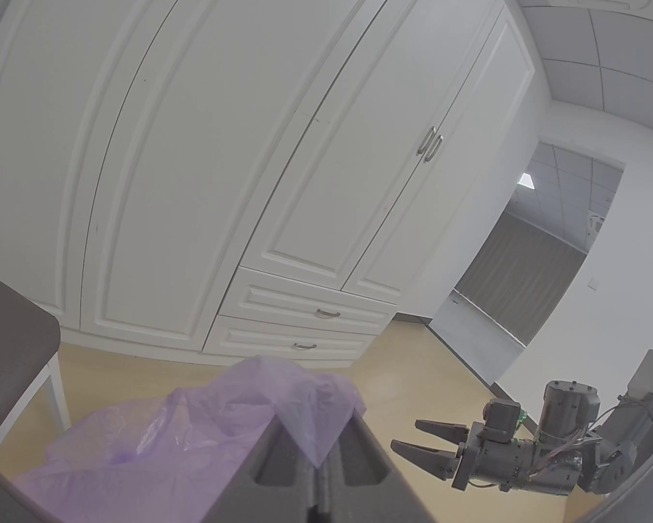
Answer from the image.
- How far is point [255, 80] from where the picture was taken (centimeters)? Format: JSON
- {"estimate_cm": 46.6}
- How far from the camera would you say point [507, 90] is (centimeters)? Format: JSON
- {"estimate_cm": 79.1}
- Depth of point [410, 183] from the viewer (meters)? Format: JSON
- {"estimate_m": 0.820}
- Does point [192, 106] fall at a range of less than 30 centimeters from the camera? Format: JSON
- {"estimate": false}
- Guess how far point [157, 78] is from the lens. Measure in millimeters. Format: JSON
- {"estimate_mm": 374}
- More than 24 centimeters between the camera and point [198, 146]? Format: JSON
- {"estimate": true}
